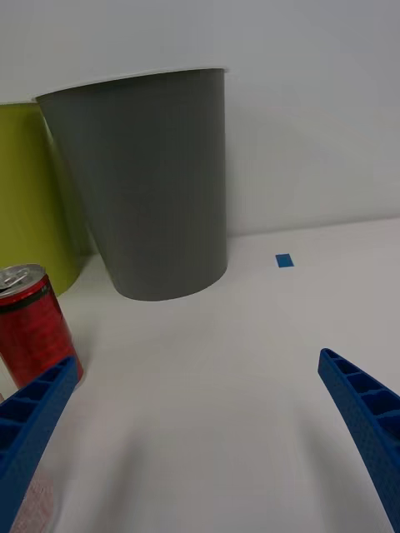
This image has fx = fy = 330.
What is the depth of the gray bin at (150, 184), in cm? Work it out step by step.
Real size ≈ 22.6 cm
Edges: (129, 77), (161, 300)
Apparent size = √((161 - 129)² + (300 - 77)²) = 225 px
Depth = focal length × real size / apparent size = 330 × 22.6 / 225 = 33.1 cm
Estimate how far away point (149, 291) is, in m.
0.38
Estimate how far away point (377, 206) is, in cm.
50.6
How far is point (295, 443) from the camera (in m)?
0.21
